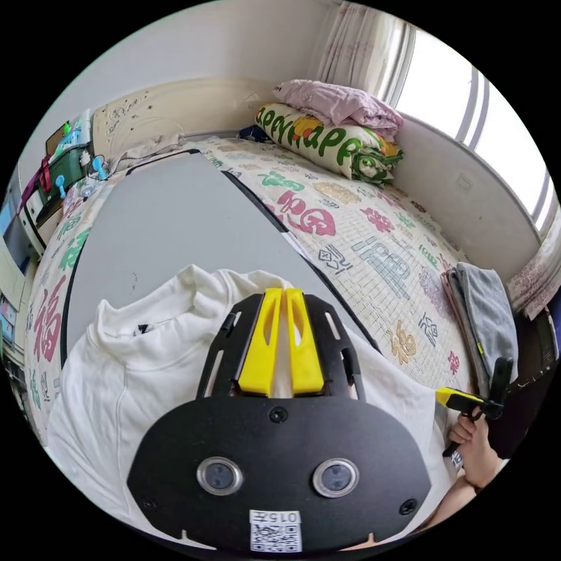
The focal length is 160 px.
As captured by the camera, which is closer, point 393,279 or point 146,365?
point 146,365

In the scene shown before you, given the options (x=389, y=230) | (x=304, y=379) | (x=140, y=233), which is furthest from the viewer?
(x=389, y=230)

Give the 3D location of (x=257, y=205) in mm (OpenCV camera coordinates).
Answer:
(-64, -198, 375)

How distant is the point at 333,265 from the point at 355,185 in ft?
2.213

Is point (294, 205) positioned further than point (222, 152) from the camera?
No

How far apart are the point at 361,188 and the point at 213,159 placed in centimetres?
74.7

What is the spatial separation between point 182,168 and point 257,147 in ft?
1.994

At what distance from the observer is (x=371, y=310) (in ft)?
0.876

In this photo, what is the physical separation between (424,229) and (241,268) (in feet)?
2.906

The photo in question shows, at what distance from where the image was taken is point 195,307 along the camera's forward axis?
0.197 meters

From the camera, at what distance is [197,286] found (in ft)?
0.683

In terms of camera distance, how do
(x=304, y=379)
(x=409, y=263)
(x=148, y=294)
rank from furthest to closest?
(x=409, y=263), (x=148, y=294), (x=304, y=379)

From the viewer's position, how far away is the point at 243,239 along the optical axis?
290mm

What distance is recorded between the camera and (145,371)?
0.458 ft

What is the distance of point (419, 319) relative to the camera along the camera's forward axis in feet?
0.908

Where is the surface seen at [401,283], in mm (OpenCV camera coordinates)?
(279, -6, 329)

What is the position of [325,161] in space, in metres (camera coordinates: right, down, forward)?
(0.229, -0.674, 0.721)

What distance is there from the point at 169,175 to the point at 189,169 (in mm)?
82

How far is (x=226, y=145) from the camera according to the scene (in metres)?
0.814

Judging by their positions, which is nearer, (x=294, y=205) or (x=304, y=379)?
(x=304, y=379)

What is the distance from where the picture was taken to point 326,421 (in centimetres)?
4.3

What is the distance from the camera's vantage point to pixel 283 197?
44.8cm

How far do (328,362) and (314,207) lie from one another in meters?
0.463
